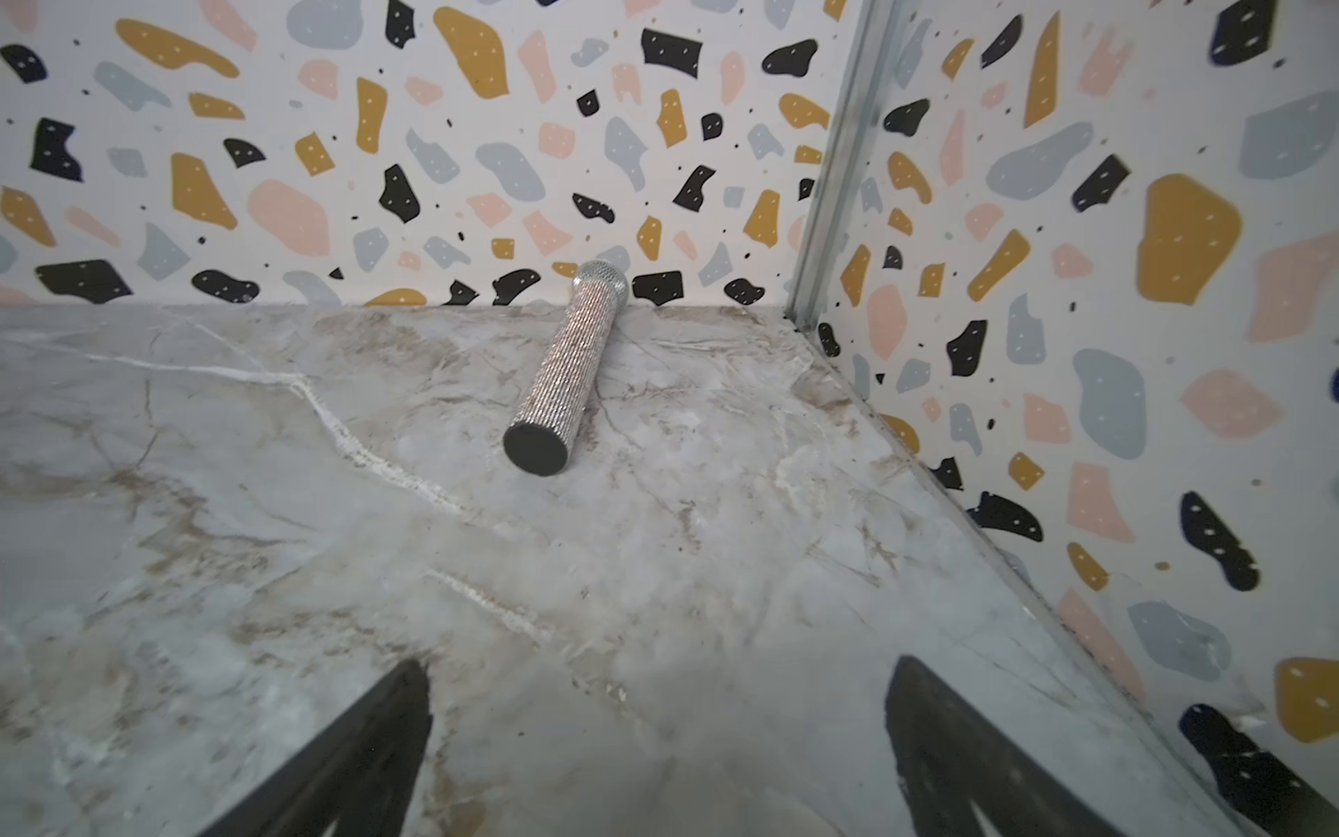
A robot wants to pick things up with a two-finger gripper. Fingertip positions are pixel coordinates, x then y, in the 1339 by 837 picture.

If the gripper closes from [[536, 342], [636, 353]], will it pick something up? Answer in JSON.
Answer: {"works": true}

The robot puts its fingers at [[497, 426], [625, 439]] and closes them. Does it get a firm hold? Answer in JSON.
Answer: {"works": false, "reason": "off_balance"}

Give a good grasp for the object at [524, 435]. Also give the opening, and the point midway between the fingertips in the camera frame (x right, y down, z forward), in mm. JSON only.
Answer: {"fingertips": [[531, 355], [627, 373]], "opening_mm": 75, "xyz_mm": [-61, -35, 355]}

